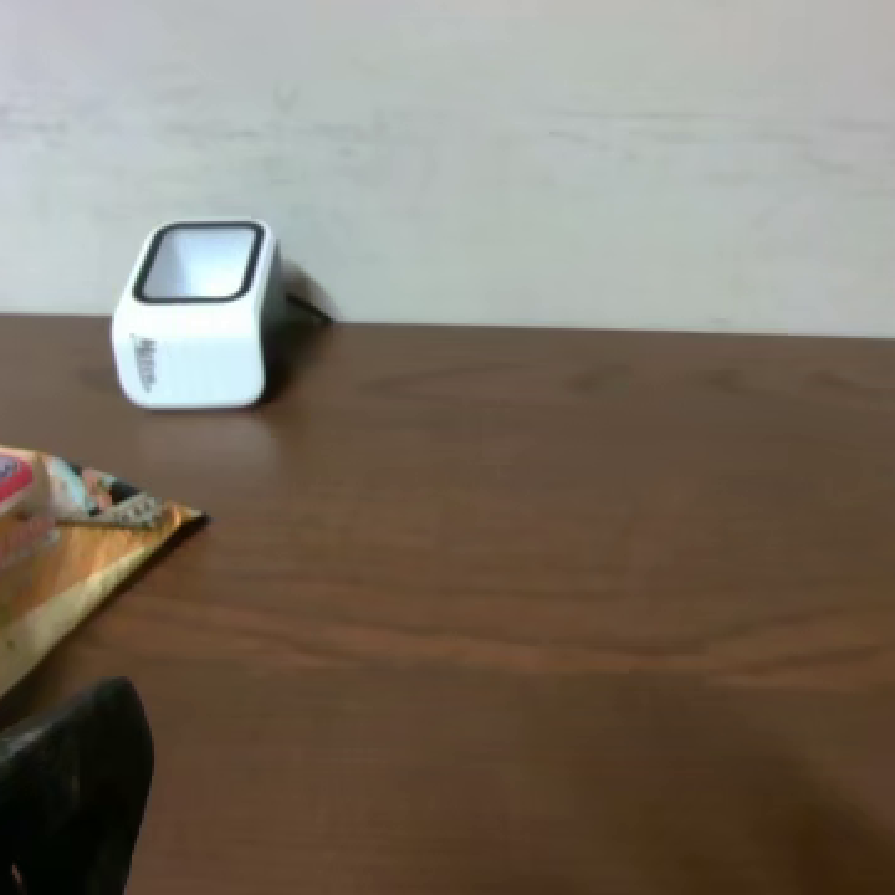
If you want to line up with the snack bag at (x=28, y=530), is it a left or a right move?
left
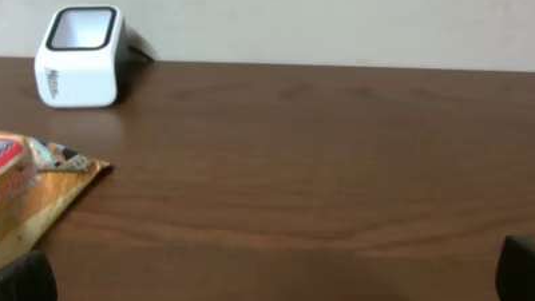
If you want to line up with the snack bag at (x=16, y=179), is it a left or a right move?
left
